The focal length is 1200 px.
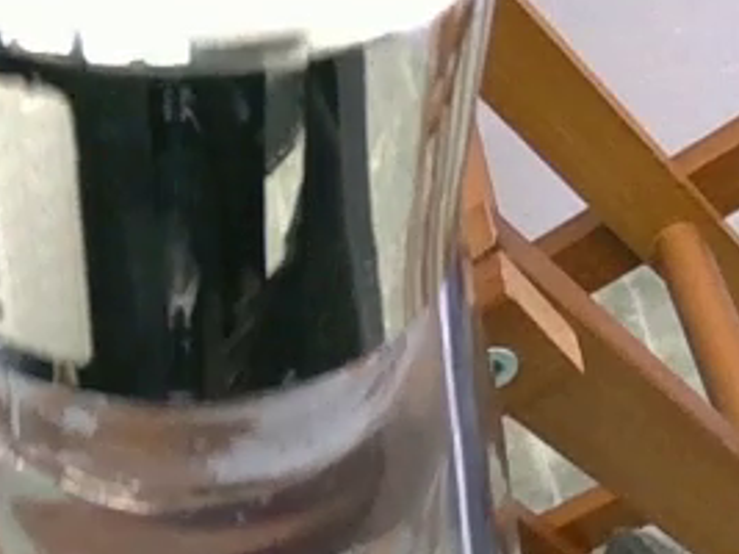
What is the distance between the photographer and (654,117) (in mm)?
497

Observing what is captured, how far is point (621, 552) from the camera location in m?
0.144

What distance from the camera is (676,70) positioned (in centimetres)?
48.2

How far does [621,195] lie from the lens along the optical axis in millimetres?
285

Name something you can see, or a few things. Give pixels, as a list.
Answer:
- silver cap [167,45]

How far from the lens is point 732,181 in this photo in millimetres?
297

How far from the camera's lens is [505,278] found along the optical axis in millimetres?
153
